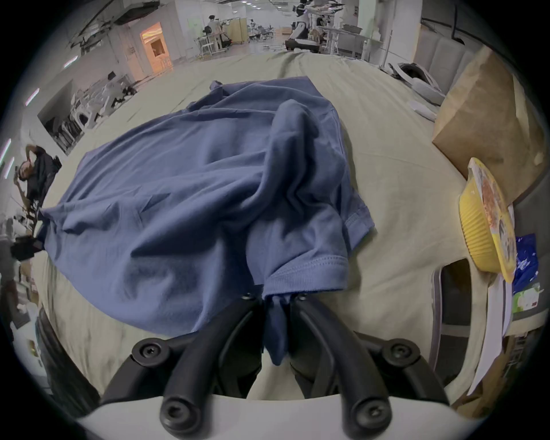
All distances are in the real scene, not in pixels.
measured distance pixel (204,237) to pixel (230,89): 23.8 cm
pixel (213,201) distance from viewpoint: 12.0 cm
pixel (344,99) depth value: 22.0 cm
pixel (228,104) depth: 19.2 cm
